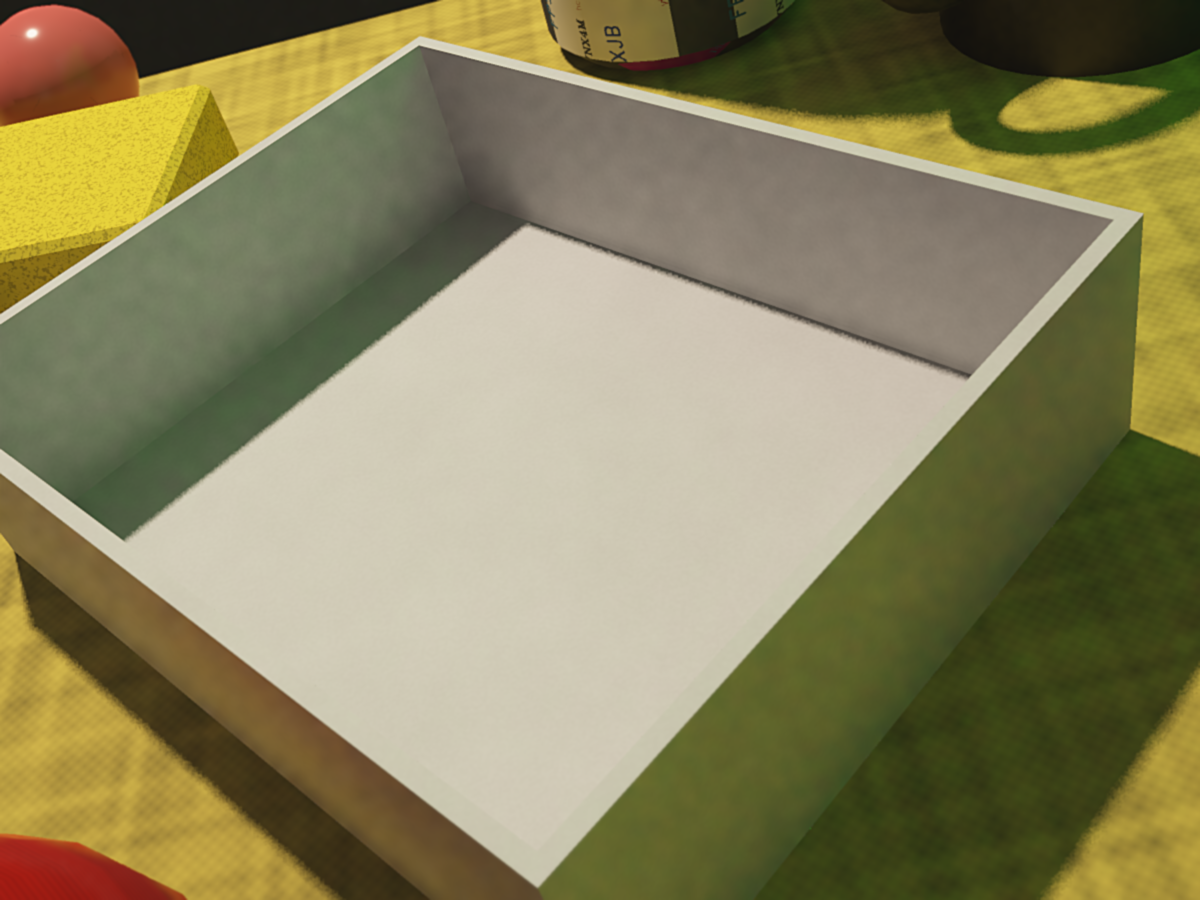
What's the depth to the ball at [61, 64], in meters? Use a full sentence.
Looking through the camera, the ball at [61, 64] is about 0.371 m away.

Depth estimate for the tray at [563, 459], please. Give it in meters. Use a full sentence.
The z-distance from the camera to the tray at [563, 459] is 0.254 m.

I need the actual distance from the ball at [61, 64] to the spot at pixel [853, 132], not the on-screen one. Give it in meters. Use a full sentence.
The distance of the ball at [61, 64] from the spot at pixel [853, 132] is about 0.216 m.

Next, the distance between the tray at [563, 459] and the spot at pixel [905, 698]. Give it in meters. Use a full sentence.
Taking depth into account, the tray at [563, 459] and the spot at pixel [905, 698] are 0.083 m apart.

Is the spot at pixel [932, 499] nearer than 0.1 m to the camera or not?
no

Depth ordering question: the spot at pixel [929, 406] in front of the spot at pixel [277, 284] relative to the camera?
yes

